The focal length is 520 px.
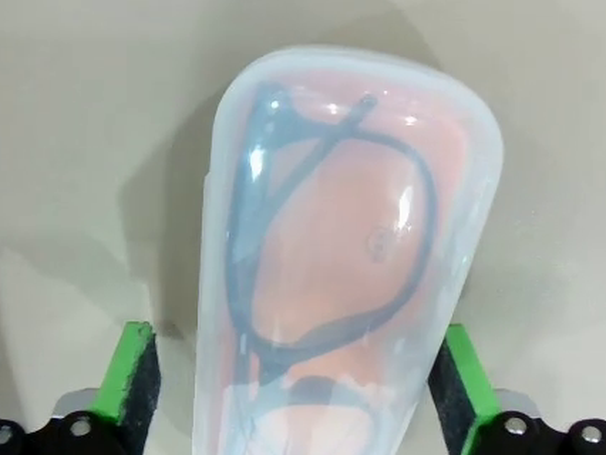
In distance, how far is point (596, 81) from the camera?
0.114 m

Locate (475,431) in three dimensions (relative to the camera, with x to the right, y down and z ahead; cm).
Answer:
(3.6, 4.3, 9.9)

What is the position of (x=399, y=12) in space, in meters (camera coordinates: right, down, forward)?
(0.022, -0.049, 0.110)

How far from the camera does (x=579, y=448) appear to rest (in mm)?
85

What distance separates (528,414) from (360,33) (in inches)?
3.67

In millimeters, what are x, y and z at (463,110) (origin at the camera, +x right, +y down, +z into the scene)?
(35, -26, 108)

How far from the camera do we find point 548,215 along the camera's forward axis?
13.3 centimetres

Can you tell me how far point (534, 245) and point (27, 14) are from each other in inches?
6.01

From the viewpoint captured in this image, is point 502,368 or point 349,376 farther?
point 502,368

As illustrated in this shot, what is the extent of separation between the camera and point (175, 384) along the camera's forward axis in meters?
0.171

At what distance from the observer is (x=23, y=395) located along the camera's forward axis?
0.603 feet

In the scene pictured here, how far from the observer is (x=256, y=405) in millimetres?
131

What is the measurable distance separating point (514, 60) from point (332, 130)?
50mm

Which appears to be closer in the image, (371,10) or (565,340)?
(371,10)

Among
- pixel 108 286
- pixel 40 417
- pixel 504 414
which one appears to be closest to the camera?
pixel 504 414

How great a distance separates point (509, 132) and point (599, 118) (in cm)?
2.6

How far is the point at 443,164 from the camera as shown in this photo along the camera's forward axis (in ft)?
0.360

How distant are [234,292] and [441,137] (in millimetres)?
60

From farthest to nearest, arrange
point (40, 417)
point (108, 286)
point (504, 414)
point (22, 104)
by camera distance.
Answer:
point (40, 417)
point (108, 286)
point (22, 104)
point (504, 414)

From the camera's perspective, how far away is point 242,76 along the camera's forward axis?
4.25 inches

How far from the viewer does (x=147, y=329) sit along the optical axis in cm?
13.3

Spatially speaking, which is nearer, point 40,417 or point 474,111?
point 474,111

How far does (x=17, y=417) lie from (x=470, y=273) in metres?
0.193
